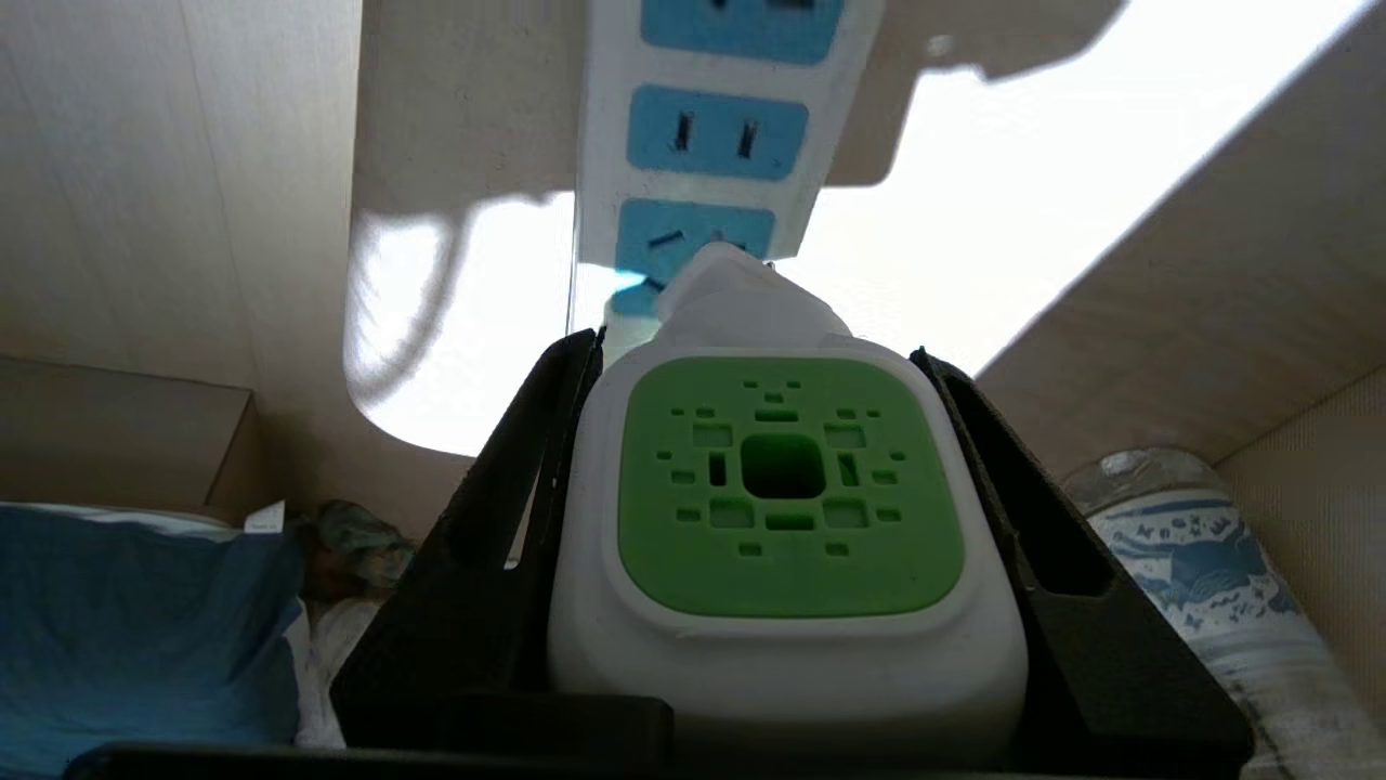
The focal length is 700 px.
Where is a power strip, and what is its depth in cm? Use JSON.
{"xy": [719, 88], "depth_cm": 14.8}
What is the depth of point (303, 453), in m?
1.632
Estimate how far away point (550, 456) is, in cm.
9.2
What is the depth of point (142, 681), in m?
1.010
